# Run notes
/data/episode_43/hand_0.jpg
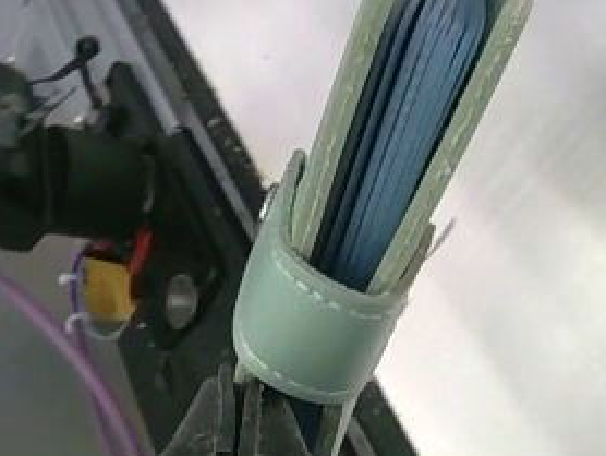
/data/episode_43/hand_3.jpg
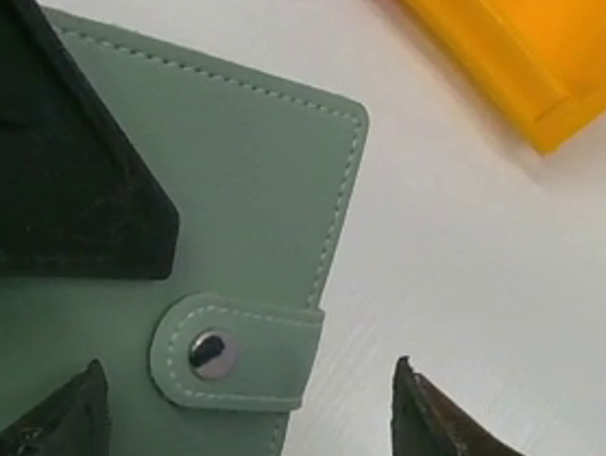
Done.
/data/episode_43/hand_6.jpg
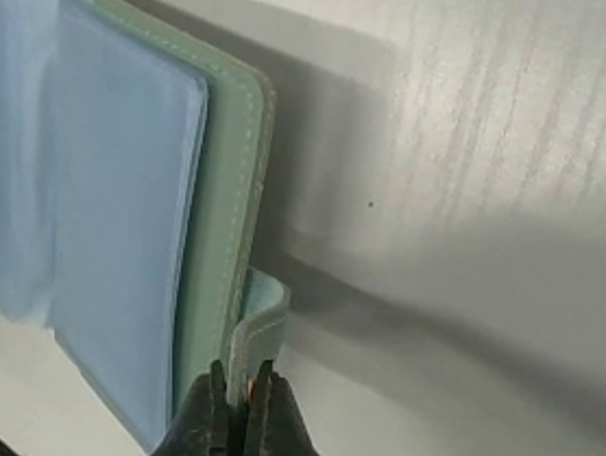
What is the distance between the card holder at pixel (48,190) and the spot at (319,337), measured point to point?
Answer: about 8.2 cm
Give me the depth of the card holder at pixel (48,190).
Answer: about 21.7 cm
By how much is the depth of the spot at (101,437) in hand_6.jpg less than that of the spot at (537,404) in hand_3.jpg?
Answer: 15.0 cm
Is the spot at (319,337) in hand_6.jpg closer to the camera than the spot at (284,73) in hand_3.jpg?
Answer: yes
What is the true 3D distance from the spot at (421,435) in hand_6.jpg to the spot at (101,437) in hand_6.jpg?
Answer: about 11.5 cm
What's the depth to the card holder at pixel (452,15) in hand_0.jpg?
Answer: about 11.0 cm
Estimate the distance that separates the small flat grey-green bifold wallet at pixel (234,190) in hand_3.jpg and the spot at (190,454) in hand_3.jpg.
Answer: about 5.2 cm
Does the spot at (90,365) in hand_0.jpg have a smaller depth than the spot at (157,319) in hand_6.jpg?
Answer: no
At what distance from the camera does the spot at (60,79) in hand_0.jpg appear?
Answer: about 64.9 cm
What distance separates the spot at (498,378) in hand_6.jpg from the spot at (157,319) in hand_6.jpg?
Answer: about 7.5 cm
